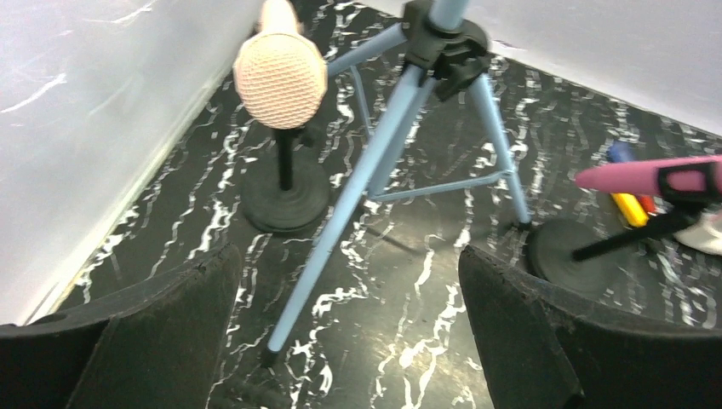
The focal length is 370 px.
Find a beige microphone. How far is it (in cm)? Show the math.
Pixel: (279, 67)
Edges: (256, 35), (306, 121)
Span in pixels = sqrt((306 - 256)^2 + (121 - 35)^2) = 99 px
Physical span: about 5.0 cm
Distance = focal length * physical span / span in pixels = 370 * 5.0 / 99 = 18.7 cm
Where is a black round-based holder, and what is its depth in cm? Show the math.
Pixel: (284, 185)
Edges: (243, 180), (329, 180)
Span in pixels = 329 - 243 = 86 px
Physical span: about 10.6 cm
Distance = focal length * physical span / span in pixels = 370 * 10.6 / 86 = 45.6 cm
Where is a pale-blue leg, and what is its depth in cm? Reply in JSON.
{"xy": [404, 93], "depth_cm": 23.6}
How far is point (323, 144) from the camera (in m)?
0.495
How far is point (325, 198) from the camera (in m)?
0.458
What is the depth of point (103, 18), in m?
0.335
